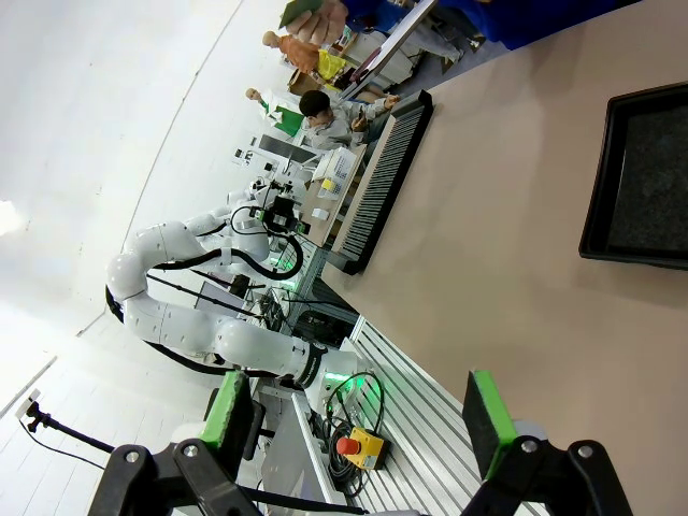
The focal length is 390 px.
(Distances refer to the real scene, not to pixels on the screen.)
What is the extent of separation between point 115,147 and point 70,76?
136.0 cm

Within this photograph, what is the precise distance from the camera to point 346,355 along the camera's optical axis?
3.492 feet

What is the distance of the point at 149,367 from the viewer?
13.724 ft

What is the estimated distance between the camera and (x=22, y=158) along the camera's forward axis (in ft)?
12.778

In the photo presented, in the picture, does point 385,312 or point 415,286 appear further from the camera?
point 385,312

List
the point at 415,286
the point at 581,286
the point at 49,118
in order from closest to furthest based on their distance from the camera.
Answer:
the point at 581,286 → the point at 415,286 → the point at 49,118

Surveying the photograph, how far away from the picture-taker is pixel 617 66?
360 mm

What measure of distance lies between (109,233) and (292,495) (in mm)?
4826

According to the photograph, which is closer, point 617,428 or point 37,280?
point 617,428

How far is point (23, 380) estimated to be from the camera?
257.3cm

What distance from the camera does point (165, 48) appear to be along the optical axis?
4.253m

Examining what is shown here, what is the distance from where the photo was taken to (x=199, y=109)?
15.025 ft

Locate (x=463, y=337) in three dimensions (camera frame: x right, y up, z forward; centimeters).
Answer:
(15.7, -9.4, 49.2)

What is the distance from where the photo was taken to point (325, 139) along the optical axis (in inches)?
111.99

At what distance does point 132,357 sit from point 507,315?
475.4cm

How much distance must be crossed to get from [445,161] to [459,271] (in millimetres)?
275

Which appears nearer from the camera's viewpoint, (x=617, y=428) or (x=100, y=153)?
(x=617, y=428)

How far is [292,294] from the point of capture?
7.098ft

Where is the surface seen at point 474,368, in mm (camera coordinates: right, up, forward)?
(158, -125, 446)

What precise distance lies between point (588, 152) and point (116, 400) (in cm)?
412.6

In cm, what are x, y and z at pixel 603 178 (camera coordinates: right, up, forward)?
(25.7, 8.7, 31.9)

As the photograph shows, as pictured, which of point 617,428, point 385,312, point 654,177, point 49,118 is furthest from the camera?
point 49,118

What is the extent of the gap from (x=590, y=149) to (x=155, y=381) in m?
4.599
